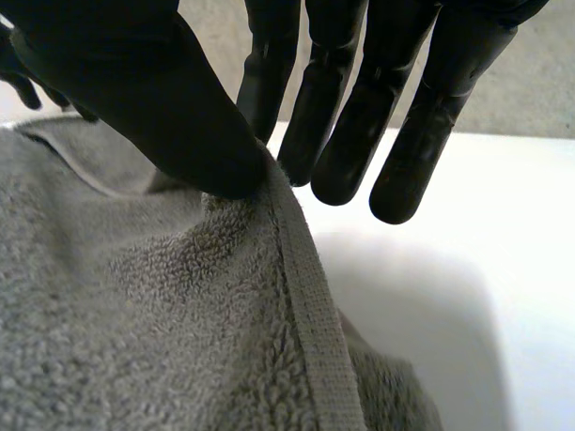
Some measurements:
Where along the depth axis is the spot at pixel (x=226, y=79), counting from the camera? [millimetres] Somewhere near 673 mm.
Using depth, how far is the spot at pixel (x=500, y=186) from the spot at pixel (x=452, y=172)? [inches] approx 1.9 in
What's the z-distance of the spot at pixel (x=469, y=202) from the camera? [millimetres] It's roughly 306 mm from the lens.
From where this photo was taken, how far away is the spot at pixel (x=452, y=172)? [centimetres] Looks like 37.8 cm.
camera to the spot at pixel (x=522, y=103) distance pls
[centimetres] 52.6 cm.
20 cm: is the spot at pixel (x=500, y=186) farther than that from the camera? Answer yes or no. yes
